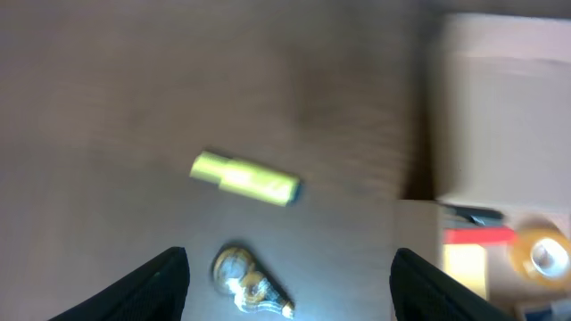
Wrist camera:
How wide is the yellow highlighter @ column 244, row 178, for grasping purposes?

1.5 inches.

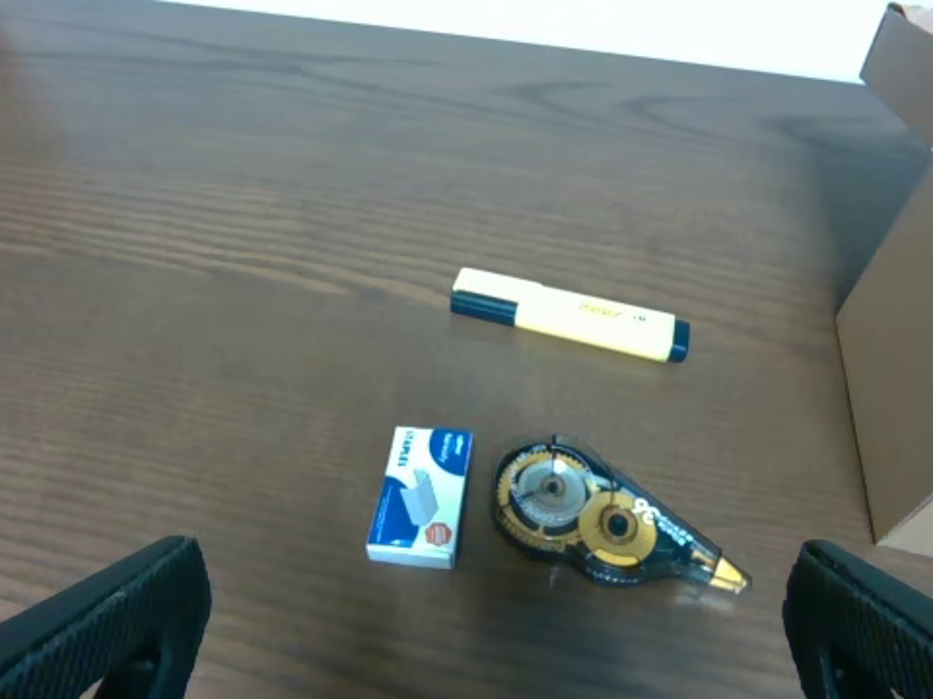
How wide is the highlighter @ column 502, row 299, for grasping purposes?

0.9 inches.

